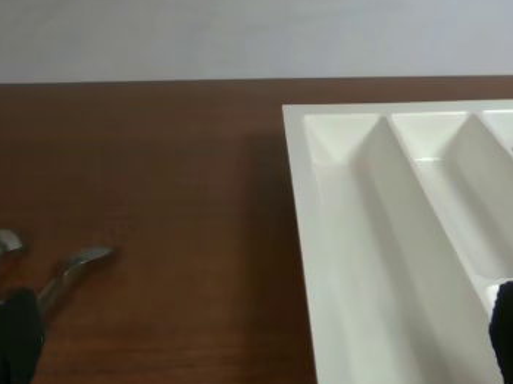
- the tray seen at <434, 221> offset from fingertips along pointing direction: 0.184 m
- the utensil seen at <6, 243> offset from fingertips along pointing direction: 0.211 m
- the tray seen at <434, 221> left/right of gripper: Right
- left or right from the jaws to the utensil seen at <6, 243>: Left
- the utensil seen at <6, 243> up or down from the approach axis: Down
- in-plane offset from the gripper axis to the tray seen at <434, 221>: Right by 0.107 m; down by 0.111 m
